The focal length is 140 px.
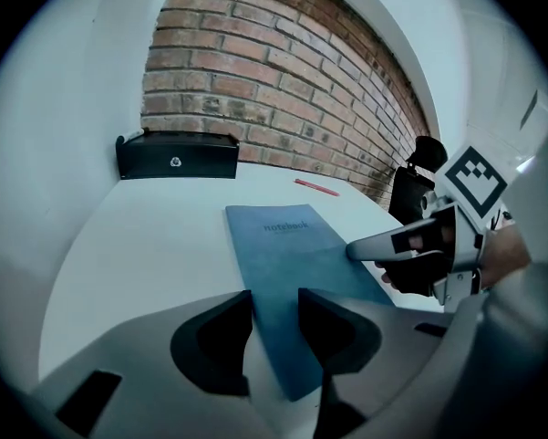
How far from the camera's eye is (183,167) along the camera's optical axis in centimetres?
23.0

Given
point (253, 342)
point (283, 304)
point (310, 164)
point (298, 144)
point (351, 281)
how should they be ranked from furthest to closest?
1. point (310, 164)
2. point (298, 144)
3. point (351, 281)
4. point (283, 304)
5. point (253, 342)

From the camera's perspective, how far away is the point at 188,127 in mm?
288

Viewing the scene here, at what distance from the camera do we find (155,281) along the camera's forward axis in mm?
93

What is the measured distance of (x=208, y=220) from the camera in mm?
171

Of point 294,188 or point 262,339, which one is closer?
point 262,339

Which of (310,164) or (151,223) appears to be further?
(310,164)

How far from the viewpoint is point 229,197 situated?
227 millimetres

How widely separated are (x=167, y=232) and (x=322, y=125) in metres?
0.55

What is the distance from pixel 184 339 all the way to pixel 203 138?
1.120ft

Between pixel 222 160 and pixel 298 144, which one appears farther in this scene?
pixel 298 144

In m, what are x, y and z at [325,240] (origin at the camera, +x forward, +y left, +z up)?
(0.183, -0.071, -0.029)

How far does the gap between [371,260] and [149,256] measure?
234 millimetres

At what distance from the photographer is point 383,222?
0.36m

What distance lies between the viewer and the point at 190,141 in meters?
0.22

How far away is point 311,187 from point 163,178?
1.192ft

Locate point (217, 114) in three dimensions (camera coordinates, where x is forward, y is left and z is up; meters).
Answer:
(0.299, 0.149, 0.278)

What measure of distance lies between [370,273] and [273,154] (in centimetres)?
42.4

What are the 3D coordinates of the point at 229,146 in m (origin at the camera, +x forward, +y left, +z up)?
(0.247, 0.088, 0.144)

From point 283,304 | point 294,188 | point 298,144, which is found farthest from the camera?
point 298,144

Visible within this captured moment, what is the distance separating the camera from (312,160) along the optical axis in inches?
19.99

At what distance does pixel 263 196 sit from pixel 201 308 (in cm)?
21.7

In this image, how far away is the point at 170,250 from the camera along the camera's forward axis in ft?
0.40
